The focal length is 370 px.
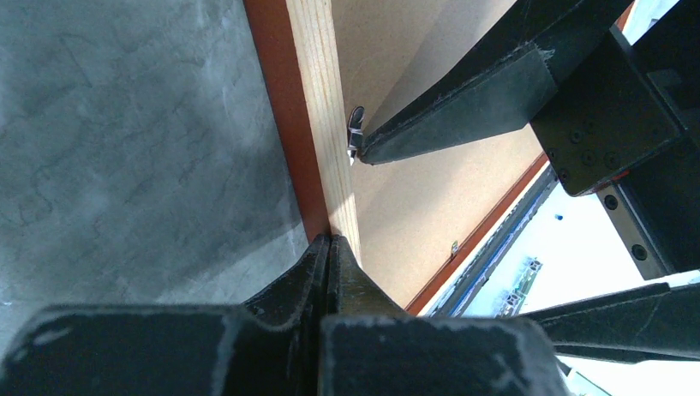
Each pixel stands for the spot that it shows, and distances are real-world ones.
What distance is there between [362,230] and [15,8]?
0.152 metres

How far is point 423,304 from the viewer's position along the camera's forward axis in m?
0.296

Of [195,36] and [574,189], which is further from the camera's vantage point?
[574,189]

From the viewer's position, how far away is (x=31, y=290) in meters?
0.089

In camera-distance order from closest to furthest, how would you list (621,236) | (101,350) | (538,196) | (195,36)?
(101,350)
(195,36)
(621,236)
(538,196)

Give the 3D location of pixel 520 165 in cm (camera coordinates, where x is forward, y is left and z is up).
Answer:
(36.7, -16.9, 3.2)

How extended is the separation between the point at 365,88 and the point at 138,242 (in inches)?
3.71

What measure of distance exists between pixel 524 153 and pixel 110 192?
0.355m

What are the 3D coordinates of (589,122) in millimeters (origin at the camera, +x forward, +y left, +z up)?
(136, -89, 28)

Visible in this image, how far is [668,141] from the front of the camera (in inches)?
4.49

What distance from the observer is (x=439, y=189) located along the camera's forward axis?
0.242 meters

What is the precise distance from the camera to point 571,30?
11.0 centimetres

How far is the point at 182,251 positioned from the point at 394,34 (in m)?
0.109

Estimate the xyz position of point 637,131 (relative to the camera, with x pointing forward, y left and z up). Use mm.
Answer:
(121, -95, 22)

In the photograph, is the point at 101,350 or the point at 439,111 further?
the point at 439,111

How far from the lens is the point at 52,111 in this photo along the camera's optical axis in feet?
0.250

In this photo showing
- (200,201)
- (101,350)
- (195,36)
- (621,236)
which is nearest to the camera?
(101,350)

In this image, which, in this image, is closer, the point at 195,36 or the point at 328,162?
the point at 195,36

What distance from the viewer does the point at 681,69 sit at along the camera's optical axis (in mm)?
117

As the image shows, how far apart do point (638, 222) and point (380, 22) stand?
0.119 metres

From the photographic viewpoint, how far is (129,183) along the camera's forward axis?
95mm

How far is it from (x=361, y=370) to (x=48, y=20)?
85mm

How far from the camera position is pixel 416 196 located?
8.75 inches
